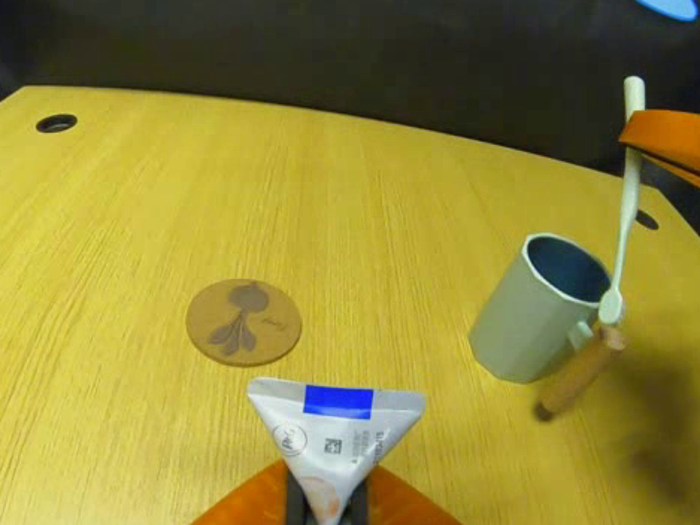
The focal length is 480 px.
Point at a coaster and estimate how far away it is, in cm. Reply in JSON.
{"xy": [247, 322], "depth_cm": 34.7}
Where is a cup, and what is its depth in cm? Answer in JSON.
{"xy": [532, 330], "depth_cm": 31.1}
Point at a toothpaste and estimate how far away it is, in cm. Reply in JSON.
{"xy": [339, 427], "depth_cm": 12.8}
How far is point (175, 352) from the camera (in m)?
0.316
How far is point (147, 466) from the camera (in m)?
0.248
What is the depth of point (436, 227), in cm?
49.4
